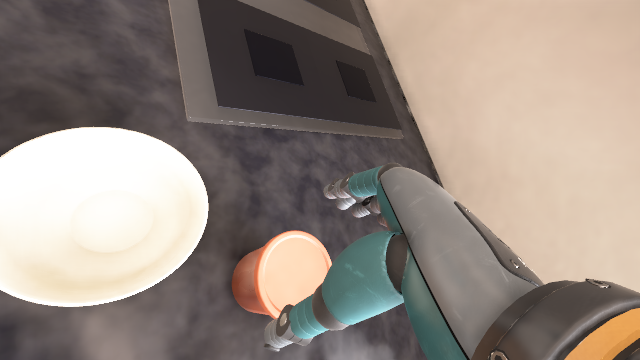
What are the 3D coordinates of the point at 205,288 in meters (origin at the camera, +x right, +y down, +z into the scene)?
(-0.126, 0.119, 0.269)

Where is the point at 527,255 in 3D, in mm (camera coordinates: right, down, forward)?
(449, 163, 529)

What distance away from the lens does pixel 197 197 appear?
0.26 m

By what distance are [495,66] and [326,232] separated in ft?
1.77

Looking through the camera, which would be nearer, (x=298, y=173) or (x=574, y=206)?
(x=298, y=173)

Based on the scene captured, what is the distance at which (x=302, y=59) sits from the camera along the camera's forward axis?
497 millimetres

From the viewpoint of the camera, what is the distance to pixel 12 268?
173 millimetres

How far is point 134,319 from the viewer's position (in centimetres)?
22.7

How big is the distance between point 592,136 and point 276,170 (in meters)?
0.57

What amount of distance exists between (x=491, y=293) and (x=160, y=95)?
0.39 metres

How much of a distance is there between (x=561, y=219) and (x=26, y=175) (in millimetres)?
775

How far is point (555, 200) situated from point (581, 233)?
0.07 m

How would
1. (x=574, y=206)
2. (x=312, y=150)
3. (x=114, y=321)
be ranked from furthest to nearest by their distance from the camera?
(x=574, y=206) → (x=312, y=150) → (x=114, y=321)

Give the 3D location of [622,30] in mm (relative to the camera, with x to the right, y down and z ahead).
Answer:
(512, -253, 414)

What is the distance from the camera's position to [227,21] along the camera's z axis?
41.4cm

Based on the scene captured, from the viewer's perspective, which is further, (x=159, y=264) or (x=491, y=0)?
(x=491, y=0)

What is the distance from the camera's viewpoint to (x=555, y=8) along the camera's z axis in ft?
1.56

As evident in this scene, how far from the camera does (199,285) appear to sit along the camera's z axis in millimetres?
266

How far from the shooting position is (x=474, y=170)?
0.60 m

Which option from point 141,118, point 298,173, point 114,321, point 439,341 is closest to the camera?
point 439,341

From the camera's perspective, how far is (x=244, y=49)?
413 millimetres

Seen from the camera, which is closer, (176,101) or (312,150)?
(176,101)

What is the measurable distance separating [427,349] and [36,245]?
29.0 centimetres
